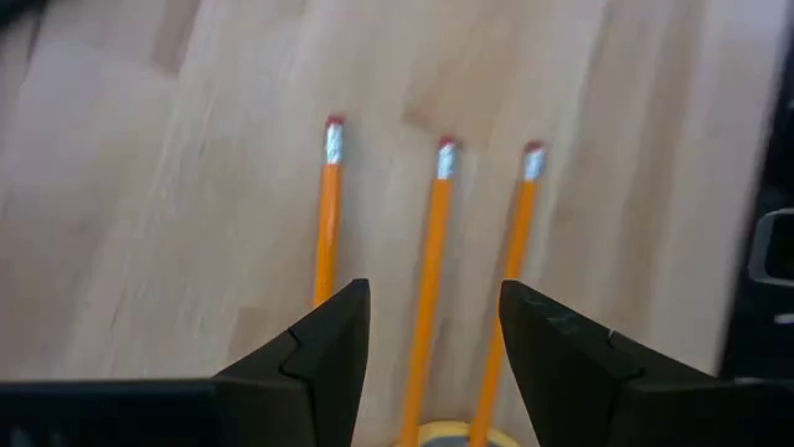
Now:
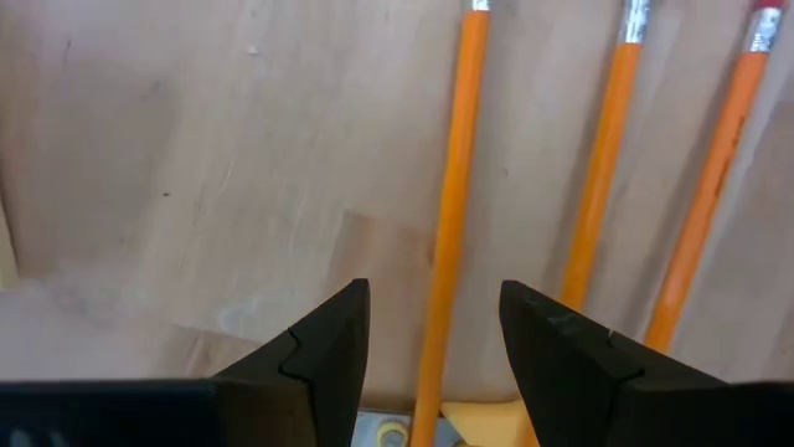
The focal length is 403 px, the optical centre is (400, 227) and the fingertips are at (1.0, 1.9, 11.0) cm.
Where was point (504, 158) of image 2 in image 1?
[361, 261]
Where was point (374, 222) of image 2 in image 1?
[263, 315]
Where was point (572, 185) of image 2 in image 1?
[415, 277]
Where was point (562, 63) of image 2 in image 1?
[399, 191]
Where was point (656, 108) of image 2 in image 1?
[471, 214]
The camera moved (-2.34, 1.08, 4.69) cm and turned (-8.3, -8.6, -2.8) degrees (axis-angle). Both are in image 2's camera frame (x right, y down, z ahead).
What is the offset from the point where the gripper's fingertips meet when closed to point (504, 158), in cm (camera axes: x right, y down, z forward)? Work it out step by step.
Same point in image 1: (361, 261)
Lens distortion: small
Without the rotation = (361, 261) rotated by (8.3, 8.6, 2.8) degrees = (422, 202)
Shift in x = 422 - 504 = -82 px
Pixels from centre = 422 - 400 = 22 px
Depth = (focal length · move right - pixels from centre · move ahead) / shift = (403 · (-2.34) - 22 · 4.69) / (-82) = (-943.02 - 103.18) / (-82) = -1046.2 / (-82) = 12.8 cm
Right of the camera = (x - centre x) · depth / focal length = (504 - 400) · 12.8 / 403 = 3.3 cm
Down from the camera = (y - centre y) · depth / focal length = (158 - 227) · 12.8 / 403 = -2.2 cm
Offset = (right, down, depth) - fingertips = (3.3, -2.2, 12.8) - (1.0, 1.9, 11.0) = (2.3, -4.1, 1.8) cm
Between the fingers? no
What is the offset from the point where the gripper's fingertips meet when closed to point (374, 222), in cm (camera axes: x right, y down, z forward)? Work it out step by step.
Same point in image 1: (263, 315)
Lens distortion: small
Without the rotation = (263, 315) rotated by (8.3, 8.6, 2.8) degrees = (327, 248)
Shift in x = 327 - 374 = -47 px
Pixels from centre = 327 - 400 = -73 px
Depth = (focal length · move right - pixels from centre · move ahead) / shift = (403 · (-2.34) - (-73) · 4.69) / (-47) = (-943.02 - (-342.37)) / (-47) = -600.65 / (-47) = 12.8 cm
Right of the camera = (x - centre x) · depth / focal length = (374 - 400) · 12.8 / 403 = -0.8 cm
Down from the camera = (y - centre y) · depth / focal length = (222 - 227) · 12.8 / 403 = -0.2 cm
Offset = (right, down, depth) - fingertips = (-0.8, -0.2, 12.8) - (1.0, 1.9, 11.0) = (-1.8, -2.1, 1.8) cm
Between the fingers? no
